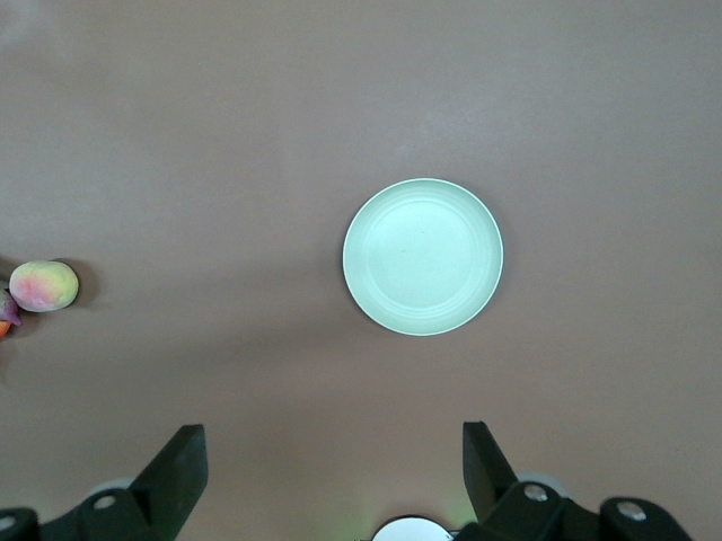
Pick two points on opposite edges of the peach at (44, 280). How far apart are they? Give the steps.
Actual size ≈ 7.5 cm
Edge pixels: (44, 260), (44, 312)
Size in pixels = 312 − 260 = 52 px
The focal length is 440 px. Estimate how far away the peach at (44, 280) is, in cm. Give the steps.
Distance from the camera = focal length × actual size / size in pixels = 440 × 7.5 / 52 = 63.5 cm
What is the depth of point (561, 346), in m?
0.654
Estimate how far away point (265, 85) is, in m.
0.598
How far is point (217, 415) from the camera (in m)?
0.701
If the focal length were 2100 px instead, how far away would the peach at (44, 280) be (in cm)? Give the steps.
Distance from the camera = focal length × actual size / size in pixels = 2100 × 7.5 / 52 = 302.9 cm
